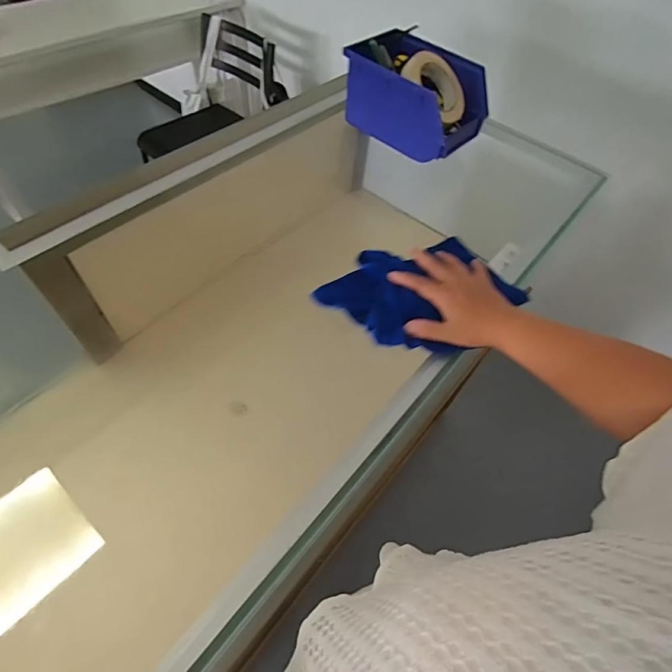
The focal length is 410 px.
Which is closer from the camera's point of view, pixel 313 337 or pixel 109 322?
pixel 109 322

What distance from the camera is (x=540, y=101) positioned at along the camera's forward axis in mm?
1316

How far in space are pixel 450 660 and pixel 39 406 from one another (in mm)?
705

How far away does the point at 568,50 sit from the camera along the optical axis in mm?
1151

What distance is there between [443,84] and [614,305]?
38.83 inches

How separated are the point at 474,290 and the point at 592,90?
1.089 metres

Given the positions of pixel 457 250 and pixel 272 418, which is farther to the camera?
pixel 272 418

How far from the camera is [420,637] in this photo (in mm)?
215

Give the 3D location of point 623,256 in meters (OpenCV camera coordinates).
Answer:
(0.793, -0.220, 1.133)

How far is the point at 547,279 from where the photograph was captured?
1340 mm

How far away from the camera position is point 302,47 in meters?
1.658

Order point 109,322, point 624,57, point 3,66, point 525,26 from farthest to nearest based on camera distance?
point 3,66 → point 525,26 → point 624,57 → point 109,322

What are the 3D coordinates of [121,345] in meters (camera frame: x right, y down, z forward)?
(-0.391, 0.018, 0.746)

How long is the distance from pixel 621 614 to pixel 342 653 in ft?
0.573

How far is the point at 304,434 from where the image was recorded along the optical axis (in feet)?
2.795

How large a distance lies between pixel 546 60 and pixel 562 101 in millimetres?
128

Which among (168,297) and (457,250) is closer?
(457,250)

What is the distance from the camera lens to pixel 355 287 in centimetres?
50.3

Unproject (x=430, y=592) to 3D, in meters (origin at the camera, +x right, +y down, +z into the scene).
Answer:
(0.054, 0.147, 0.235)

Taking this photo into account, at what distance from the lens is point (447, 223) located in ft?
4.270

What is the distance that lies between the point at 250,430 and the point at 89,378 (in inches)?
11.96

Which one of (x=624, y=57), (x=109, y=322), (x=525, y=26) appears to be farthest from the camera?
(x=525, y=26)

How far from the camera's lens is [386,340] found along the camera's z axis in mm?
468
